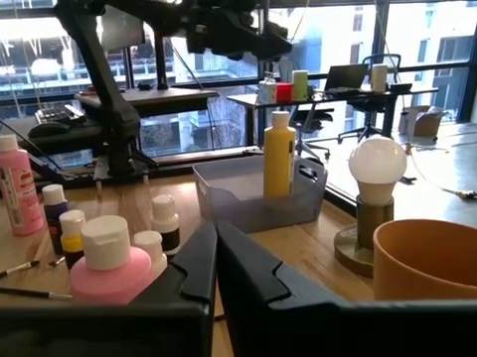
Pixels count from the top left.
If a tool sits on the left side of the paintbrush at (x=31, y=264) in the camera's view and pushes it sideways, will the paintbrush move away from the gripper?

no

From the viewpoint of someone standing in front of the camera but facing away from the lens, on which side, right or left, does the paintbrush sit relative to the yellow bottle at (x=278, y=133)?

left

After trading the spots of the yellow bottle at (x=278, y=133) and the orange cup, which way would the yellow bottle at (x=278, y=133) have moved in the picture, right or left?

right

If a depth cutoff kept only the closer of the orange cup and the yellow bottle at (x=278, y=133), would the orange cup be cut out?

no

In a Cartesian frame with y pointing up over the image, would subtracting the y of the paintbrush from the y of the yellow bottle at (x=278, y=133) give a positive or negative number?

positive

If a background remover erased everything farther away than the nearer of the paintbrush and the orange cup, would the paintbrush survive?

no

